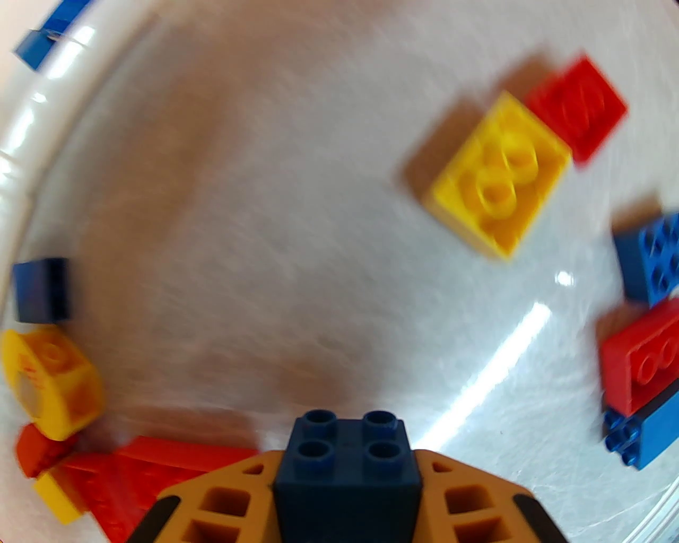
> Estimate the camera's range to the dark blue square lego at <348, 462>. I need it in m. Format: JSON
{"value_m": 0.075}
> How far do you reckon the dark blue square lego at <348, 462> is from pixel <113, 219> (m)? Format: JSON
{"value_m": 0.137}
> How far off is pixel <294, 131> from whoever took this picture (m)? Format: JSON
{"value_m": 0.125}
